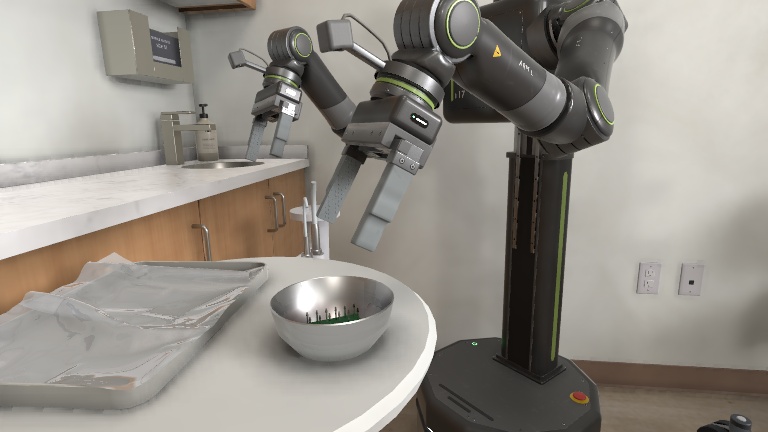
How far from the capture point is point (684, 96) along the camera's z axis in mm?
1385

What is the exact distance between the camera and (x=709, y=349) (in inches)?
60.90

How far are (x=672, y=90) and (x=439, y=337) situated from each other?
3.930ft

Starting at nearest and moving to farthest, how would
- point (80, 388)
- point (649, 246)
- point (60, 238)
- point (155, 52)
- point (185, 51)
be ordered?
point (80, 388), point (60, 238), point (155, 52), point (185, 51), point (649, 246)

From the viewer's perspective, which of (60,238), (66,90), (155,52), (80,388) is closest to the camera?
(80,388)

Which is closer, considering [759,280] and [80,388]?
[80,388]

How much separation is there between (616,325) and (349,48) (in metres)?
1.61

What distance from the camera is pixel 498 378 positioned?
124.9cm

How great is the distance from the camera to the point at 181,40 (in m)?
1.39

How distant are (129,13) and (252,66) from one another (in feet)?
2.23

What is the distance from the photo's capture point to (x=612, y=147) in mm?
1449

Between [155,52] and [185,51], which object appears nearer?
[155,52]

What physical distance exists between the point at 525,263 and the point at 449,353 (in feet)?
1.35

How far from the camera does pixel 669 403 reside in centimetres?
151.9

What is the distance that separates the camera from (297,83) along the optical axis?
78.4cm

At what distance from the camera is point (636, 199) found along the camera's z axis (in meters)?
1.47

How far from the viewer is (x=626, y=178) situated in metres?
1.46

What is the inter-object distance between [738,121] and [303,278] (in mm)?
1549

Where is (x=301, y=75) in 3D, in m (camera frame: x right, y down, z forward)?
(-0.156, -0.266, 0.795)

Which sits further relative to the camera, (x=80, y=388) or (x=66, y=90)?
(x=66, y=90)

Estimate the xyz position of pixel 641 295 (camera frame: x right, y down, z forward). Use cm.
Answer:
(94.3, 29.1, 154.1)

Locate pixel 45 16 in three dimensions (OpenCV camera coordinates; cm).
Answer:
(-82.3, -48.5, 102.3)

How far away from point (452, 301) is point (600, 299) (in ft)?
1.78
